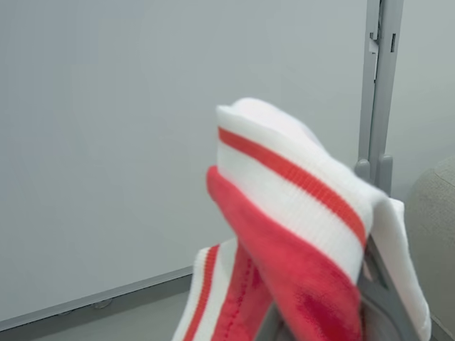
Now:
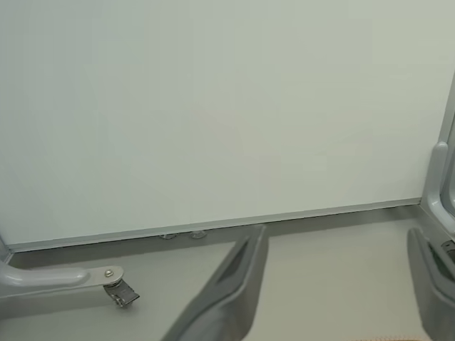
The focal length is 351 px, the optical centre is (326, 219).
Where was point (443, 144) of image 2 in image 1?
[365, 161]
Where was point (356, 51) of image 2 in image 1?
[249, 77]
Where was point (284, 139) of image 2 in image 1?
[184, 183]
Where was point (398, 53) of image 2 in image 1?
[297, 74]
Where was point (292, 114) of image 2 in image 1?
[187, 155]
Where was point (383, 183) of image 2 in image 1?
hidden
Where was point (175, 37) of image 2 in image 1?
[19, 87]
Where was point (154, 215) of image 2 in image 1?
[39, 294]
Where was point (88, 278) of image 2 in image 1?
out of view
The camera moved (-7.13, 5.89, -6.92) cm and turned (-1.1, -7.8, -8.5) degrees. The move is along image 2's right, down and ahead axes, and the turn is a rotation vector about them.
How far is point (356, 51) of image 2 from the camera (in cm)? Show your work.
In image 1: (249, 77)
Lens distortion: small
Corrected for the turn = (249, 77) rotated by (1.1, 7.8, 8.5) degrees = (319, 65)
Disparity in x = 319 - 356 = -37 px
Pixels from centre = 319 - 326 = -7 px
Depth = (focal length · move right - pixels from centre · move ahead) / disparity = (351 · (-7.13) - (-7) · (-6.92)) / (-37) = (-2502.63 - 48.44) / (-37) = -2551.07 / (-37) = 68.9 cm
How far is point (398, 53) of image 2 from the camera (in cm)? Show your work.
In image 1: (297, 74)
Lens distortion: small
Corrected for the turn = (297, 74) rotated by (1.1, 7.8, 8.5) degrees = (367, 67)
Disparity in x = 367 - 398 = -31 px
Pixels from centre = 367 - 326 = 41 px
Depth = (focal length · move right - pixels from centre · move ahead) / disparity = (351 · (-7.13) - 41 · (-6.92)) / (-31) = (-2502.63 - (-283.72)) / (-31) = -2218.91 / (-31) = 71.6 cm
